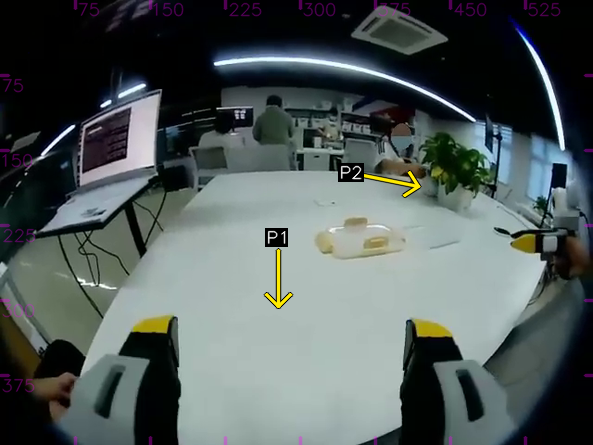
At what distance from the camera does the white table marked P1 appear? approximately 25.7 cm
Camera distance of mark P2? approximately 94.2 cm
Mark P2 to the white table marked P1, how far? approximately 107.2 cm
